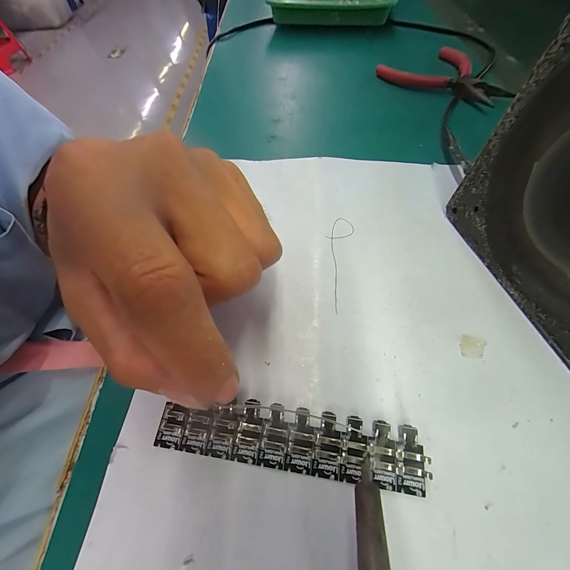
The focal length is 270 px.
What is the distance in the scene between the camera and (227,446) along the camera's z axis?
4.45 inches

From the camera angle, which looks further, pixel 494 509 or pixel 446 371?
pixel 446 371

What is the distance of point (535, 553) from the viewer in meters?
0.096

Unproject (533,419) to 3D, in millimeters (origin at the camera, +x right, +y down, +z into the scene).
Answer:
(108, 58, 117)

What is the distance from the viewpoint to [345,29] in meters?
0.349

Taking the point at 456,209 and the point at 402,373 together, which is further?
the point at 456,209

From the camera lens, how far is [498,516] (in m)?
0.101

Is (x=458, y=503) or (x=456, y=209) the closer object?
(x=458, y=503)

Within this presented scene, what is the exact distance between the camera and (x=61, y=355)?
0.260 m

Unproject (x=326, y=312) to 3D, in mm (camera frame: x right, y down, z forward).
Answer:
(22, 15, 145)

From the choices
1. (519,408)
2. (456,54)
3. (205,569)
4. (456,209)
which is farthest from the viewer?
(456,54)

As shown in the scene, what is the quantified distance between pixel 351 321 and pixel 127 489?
0.398ft

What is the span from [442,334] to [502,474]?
59 millimetres

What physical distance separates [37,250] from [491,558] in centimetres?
33.4

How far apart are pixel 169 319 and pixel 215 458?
0.257 ft

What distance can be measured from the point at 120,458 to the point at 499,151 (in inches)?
9.01

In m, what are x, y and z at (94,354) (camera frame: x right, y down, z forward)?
(-0.196, 0.072, 0.277)

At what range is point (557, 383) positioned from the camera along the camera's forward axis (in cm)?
12.3

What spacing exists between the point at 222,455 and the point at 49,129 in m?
0.318

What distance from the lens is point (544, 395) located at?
0.398 feet

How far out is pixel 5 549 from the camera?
21.4 centimetres

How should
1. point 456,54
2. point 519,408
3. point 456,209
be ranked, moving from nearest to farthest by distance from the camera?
1. point 519,408
2. point 456,209
3. point 456,54

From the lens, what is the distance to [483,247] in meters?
0.159
